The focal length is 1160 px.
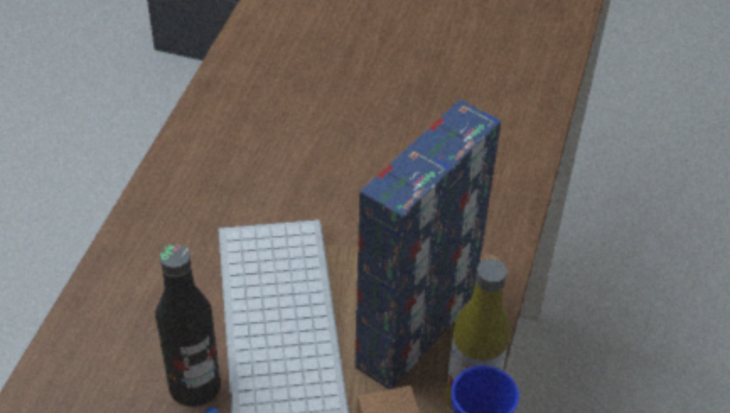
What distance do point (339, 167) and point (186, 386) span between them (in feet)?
1.388

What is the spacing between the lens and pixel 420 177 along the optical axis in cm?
115.8

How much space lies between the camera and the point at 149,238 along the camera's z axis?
1498 mm

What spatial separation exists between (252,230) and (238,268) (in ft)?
0.215

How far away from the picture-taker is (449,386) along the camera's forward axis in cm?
131.1

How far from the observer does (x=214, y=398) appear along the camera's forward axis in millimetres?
1335

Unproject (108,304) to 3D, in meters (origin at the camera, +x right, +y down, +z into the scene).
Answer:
(-0.311, 0.119, 1.425)

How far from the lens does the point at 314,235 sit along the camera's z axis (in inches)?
58.43

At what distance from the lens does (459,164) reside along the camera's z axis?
117.9 centimetres

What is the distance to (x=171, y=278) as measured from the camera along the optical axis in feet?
3.883

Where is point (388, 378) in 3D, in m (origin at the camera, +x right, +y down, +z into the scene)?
(0.027, 0.197, 1.329)

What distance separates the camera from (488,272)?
3.840ft

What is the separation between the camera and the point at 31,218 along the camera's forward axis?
2711 millimetres

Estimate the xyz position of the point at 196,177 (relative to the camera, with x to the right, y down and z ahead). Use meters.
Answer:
(-0.226, -0.038, 1.573)
